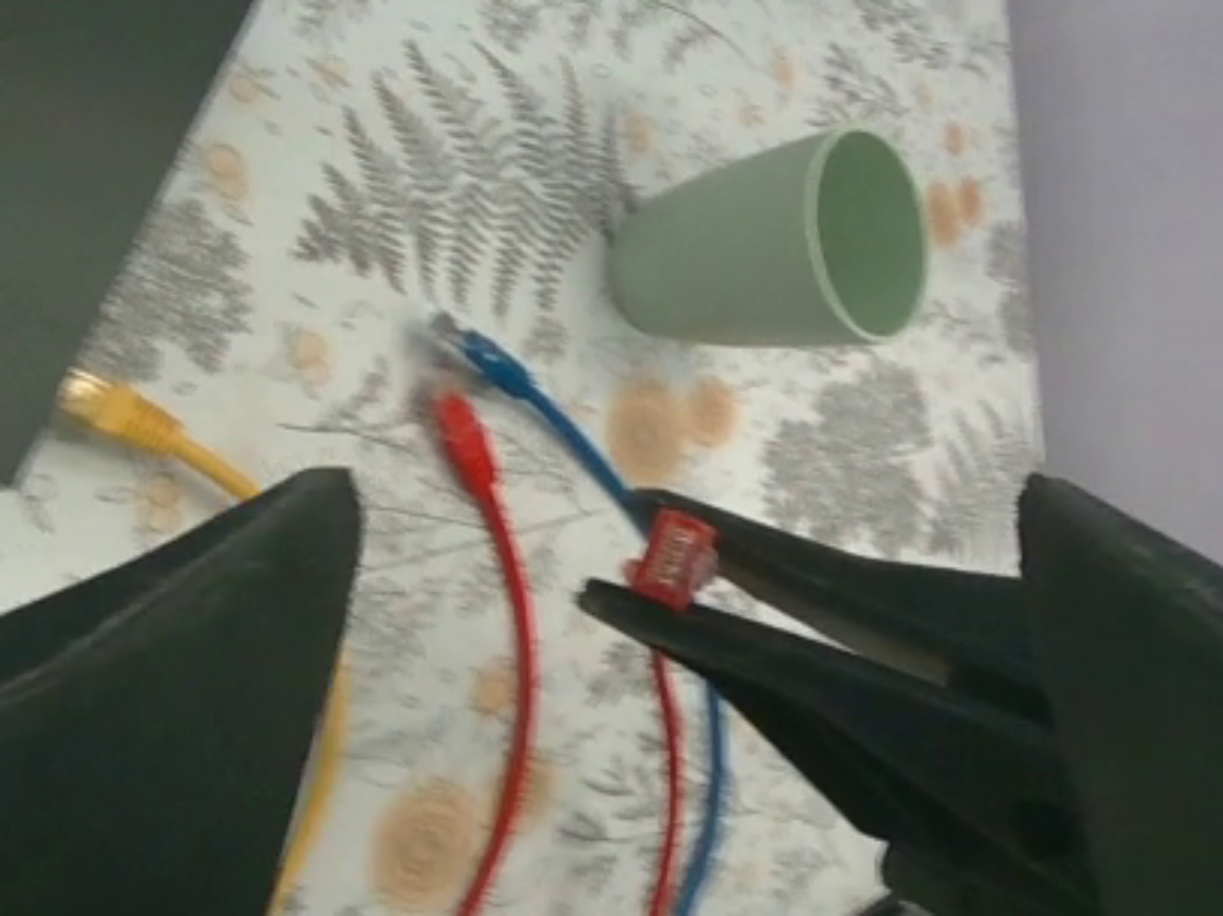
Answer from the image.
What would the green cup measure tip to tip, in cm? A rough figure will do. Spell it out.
Twelve centimetres
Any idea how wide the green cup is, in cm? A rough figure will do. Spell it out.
Seven centimetres
